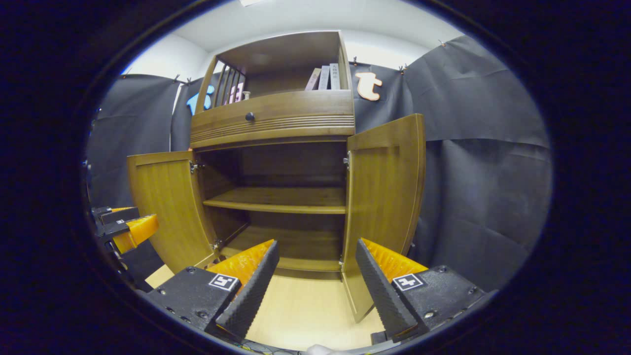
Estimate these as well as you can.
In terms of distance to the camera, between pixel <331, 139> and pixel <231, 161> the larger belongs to pixel <231, 161>.
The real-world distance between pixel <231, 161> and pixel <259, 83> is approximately 21 inches.
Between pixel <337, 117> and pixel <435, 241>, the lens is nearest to pixel <337, 117>.
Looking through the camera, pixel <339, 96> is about 14 inches away.
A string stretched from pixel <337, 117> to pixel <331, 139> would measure 3 inches.
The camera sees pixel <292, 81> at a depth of 27 inches.
